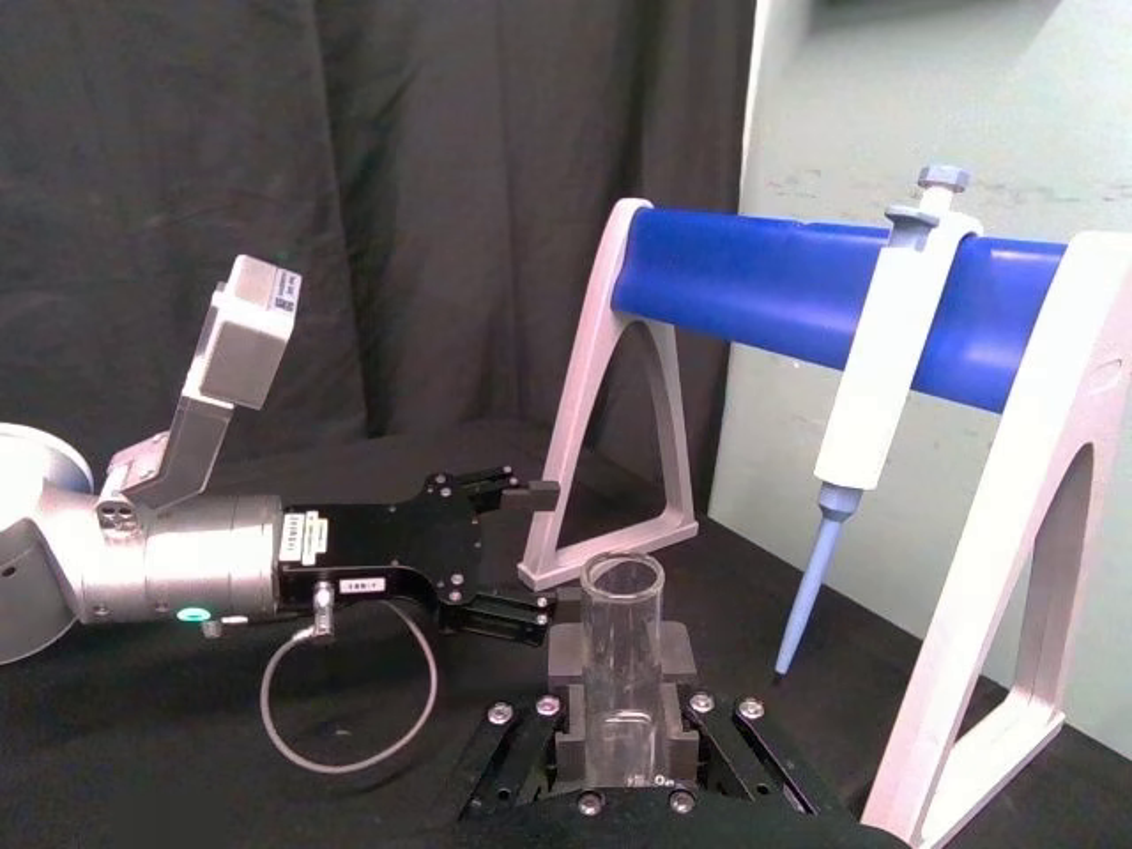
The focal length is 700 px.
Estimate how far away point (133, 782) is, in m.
0.357
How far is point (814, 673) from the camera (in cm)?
44.8
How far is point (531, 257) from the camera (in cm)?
82.1
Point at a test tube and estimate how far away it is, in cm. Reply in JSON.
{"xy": [623, 584], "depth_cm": 14.4}
